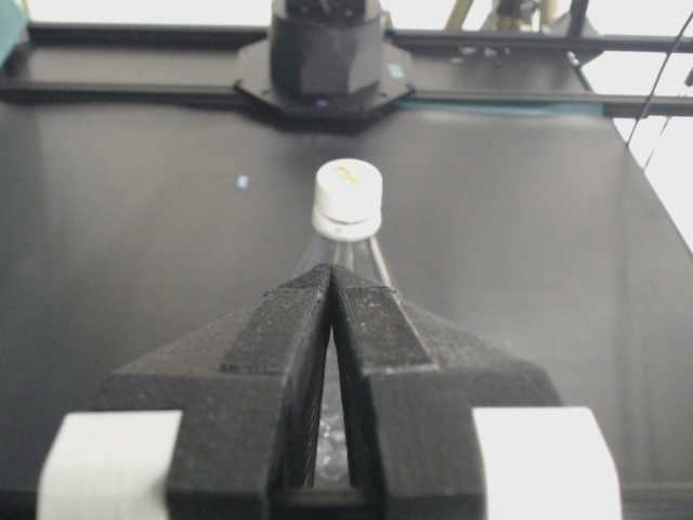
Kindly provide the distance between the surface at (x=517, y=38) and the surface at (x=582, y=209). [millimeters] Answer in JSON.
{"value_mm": 291}
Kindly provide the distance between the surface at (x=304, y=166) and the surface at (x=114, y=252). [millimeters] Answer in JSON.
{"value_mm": 179}
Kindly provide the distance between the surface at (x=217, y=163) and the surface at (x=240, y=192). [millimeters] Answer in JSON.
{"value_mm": 53}
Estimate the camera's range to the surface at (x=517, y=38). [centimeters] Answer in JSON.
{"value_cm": 73.7}
